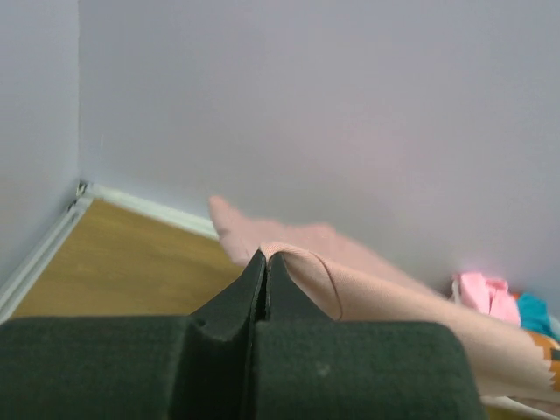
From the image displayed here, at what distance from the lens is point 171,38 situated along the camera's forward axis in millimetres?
490

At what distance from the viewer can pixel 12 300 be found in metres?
0.501

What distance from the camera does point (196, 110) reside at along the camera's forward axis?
566 millimetres

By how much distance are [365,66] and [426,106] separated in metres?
0.118

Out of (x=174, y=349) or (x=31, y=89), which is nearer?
(x=174, y=349)

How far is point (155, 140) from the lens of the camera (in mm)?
613

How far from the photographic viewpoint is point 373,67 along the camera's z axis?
1.629ft

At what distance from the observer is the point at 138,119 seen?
23.06 inches

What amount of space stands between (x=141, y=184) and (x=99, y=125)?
13.5 cm

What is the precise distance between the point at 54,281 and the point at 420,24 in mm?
656

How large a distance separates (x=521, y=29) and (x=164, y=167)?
59.9cm

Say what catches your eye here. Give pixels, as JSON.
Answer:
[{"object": "cloth", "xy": [394, 293]}]

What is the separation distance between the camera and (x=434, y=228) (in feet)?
2.309

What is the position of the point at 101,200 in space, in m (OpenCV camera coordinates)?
(-0.356, -0.026, 0.672)

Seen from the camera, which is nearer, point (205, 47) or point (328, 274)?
point (328, 274)

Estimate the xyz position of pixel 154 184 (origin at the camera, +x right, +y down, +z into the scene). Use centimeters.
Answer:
(-25.6, -6.0, 68.3)

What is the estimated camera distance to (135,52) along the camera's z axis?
0.508 m

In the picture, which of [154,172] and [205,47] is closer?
[205,47]
